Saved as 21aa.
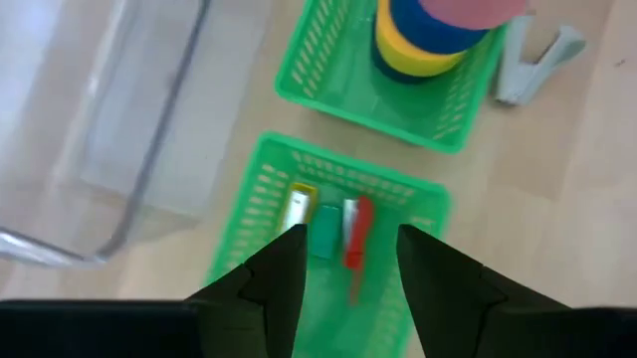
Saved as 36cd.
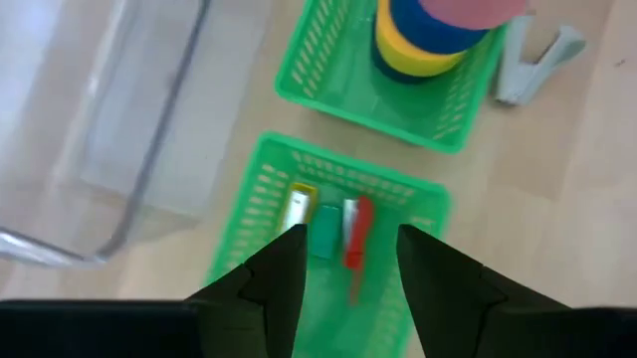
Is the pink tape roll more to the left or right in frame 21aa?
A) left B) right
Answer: B
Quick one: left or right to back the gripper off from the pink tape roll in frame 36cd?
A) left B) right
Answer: A
